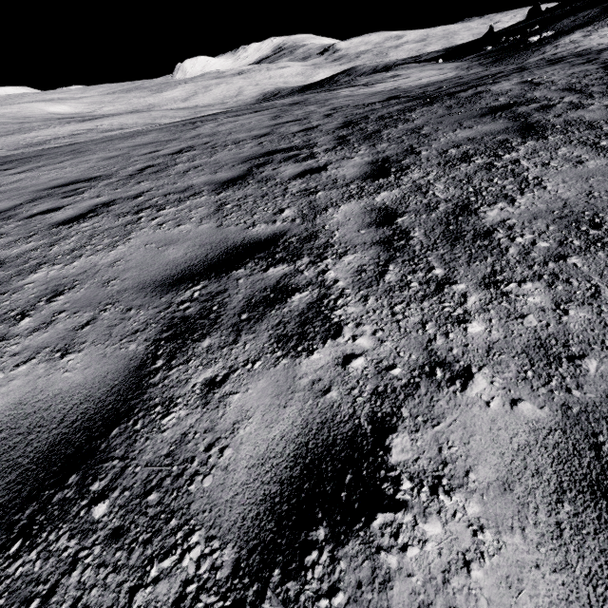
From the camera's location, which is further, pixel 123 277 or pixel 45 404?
pixel 123 277

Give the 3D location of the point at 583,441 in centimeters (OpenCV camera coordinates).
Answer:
(101, 50, 110)

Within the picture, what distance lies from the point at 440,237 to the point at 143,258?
259 centimetres

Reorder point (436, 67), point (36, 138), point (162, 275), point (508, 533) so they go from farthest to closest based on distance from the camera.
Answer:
1. point (36, 138)
2. point (436, 67)
3. point (162, 275)
4. point (508, 533)

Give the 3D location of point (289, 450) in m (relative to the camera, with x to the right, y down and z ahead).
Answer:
(-0.06, 0.59, 1.23)

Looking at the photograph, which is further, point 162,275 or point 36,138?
point 36,138

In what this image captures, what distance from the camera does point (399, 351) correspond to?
1.54 meters

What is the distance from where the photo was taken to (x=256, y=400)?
1.43 meters

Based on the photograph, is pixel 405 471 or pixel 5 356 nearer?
pixel 405 471

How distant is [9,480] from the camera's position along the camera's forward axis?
1298 mm

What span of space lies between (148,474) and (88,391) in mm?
691

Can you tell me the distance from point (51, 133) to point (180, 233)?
69.1m

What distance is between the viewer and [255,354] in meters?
1.67

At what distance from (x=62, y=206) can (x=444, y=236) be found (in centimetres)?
561

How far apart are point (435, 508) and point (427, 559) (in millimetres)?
144

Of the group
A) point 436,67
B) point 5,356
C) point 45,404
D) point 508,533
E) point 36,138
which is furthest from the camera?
point 36,138

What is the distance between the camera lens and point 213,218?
3.40 metres

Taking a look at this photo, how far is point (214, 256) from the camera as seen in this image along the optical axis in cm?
264

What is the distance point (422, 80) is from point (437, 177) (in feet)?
65.2

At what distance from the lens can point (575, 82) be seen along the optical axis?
6.04 metres

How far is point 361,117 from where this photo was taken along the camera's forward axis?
776 centimetres

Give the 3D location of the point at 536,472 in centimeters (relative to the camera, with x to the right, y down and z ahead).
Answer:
(80, 58, 104)

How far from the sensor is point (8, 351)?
2.01m
